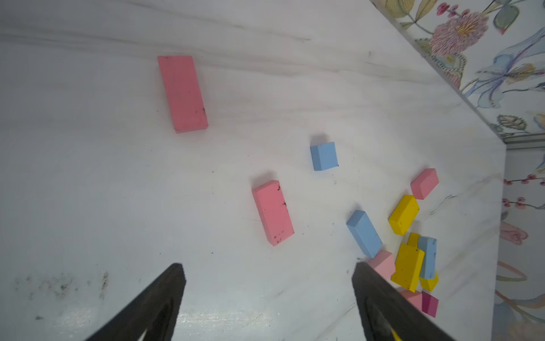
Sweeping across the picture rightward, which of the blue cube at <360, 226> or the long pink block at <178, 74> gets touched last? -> The blue cube
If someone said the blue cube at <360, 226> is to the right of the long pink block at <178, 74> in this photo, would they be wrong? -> No
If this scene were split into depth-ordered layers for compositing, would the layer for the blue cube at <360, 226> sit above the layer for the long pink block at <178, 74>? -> No
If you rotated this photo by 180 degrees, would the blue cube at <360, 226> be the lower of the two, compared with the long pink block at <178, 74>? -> No
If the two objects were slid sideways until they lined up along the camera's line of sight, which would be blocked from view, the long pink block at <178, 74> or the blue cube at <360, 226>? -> The blue cube
